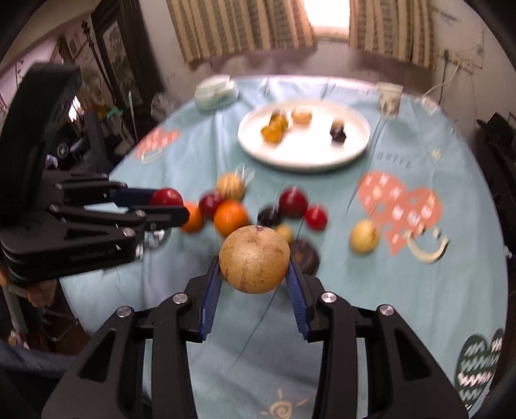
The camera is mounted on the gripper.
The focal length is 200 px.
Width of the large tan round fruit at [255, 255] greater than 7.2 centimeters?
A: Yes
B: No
B: No
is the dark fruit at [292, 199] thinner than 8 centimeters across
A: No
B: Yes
B: Yes
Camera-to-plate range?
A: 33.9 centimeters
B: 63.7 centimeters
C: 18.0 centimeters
A: 33.9 centimeters
